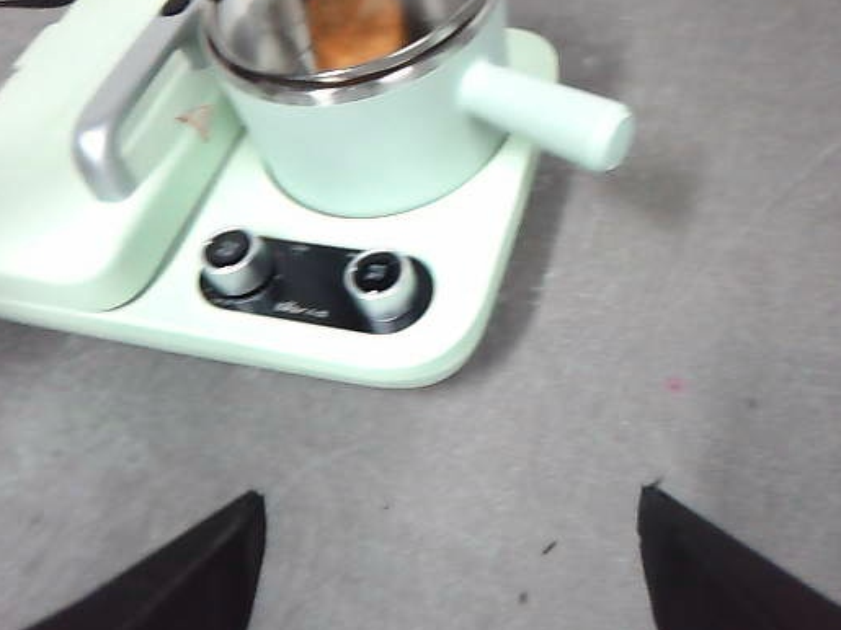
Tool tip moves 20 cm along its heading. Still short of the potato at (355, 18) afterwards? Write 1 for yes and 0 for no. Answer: 1
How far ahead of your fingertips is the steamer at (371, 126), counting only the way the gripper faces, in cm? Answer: 26.4 cm.
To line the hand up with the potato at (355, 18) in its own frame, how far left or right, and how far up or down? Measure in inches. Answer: Left by 1.9 in, then up by 3.4 in.
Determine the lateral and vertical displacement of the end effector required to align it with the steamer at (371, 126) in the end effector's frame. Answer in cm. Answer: Left by 3.8 cm, then up by 3.8 cm.
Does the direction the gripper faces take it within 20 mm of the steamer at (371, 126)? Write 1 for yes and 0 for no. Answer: 0
